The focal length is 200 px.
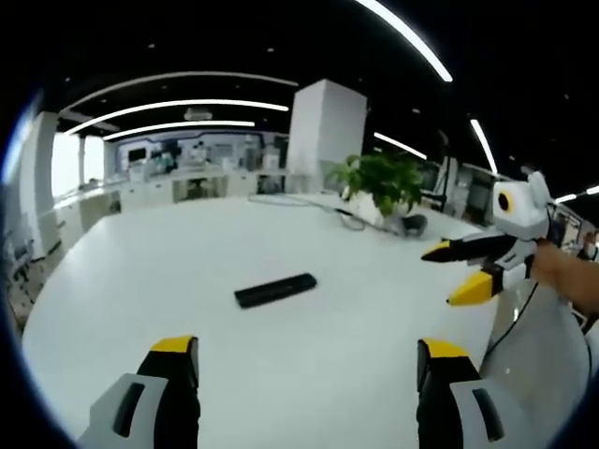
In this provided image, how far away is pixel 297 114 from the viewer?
323.1 cm

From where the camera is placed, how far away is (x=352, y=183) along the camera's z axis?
2.372 feet

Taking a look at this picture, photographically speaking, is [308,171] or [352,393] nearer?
[352,393]

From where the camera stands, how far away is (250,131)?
4110 millimetres

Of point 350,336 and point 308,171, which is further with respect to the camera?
point 308,171

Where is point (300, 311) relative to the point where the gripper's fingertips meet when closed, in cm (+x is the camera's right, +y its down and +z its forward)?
(-1.2, 6.1, 17.9)

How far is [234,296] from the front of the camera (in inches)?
12.34

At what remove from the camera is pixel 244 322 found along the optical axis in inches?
10.46

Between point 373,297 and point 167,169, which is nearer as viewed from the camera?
point 373,297

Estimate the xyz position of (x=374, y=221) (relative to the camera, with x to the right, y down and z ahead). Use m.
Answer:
(0.265, -0.082, 0.785)

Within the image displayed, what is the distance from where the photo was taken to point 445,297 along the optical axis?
35.2 centimetres

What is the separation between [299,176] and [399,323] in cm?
327.9

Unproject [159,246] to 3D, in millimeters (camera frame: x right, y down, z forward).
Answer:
(-412, 14, 430)

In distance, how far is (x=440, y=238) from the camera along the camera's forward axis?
29.52 inches

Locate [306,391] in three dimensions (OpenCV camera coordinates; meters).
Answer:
(-0.004, 0.168, 0.177)

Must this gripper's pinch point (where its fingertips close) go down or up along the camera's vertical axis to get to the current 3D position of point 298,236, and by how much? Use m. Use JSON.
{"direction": "up", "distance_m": 0.065}

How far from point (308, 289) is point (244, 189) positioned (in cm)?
270.4

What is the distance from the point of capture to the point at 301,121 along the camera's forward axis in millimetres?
3144

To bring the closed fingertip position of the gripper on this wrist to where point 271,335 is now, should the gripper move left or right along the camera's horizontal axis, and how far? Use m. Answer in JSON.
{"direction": "left", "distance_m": 0.051}

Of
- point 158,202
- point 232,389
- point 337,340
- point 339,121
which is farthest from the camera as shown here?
point 339,121

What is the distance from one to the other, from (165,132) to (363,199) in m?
4.766

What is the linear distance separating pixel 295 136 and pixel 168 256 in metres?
3.584

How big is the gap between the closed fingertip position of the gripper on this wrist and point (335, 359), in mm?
146

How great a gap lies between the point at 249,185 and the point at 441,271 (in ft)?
9.083

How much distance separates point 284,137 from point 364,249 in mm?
4721

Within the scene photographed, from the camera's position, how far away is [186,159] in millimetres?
3489

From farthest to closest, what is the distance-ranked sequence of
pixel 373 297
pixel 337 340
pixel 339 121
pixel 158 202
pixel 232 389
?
pixel 339 121
pixel 158 202
pixel 373 297
pixel 337 340
pixel 232 389
